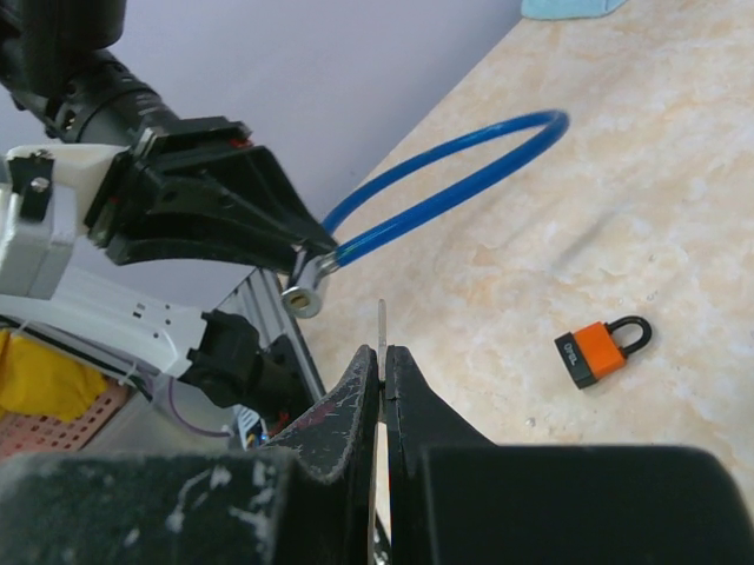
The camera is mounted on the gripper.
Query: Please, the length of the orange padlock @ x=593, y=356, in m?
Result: around 0.07 meters
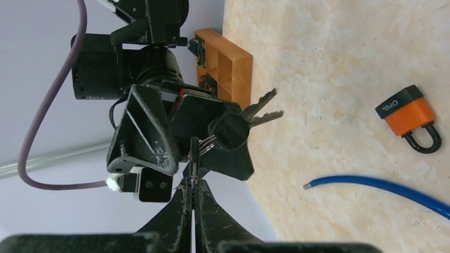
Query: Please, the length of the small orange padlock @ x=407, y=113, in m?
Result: around 0.07 meters
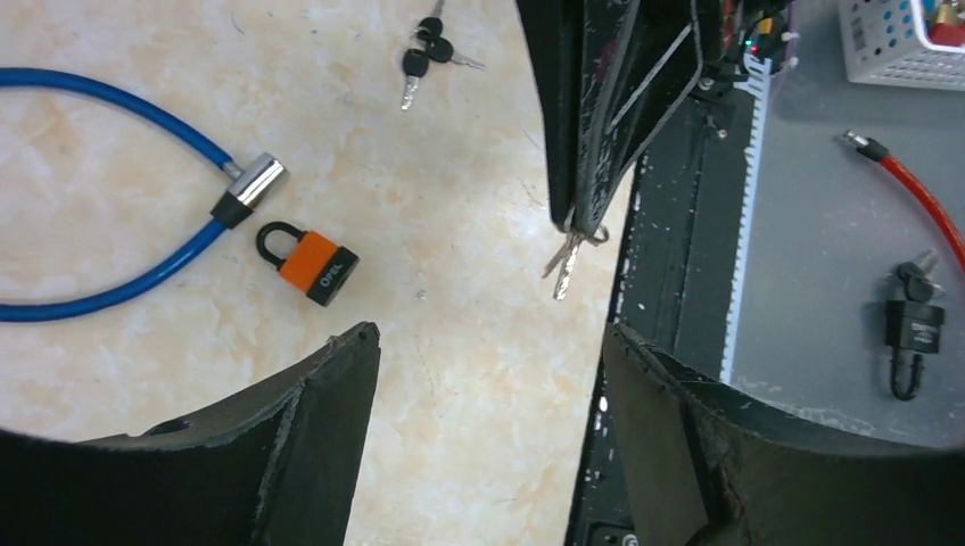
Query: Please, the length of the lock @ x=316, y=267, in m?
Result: around 0.08 meters
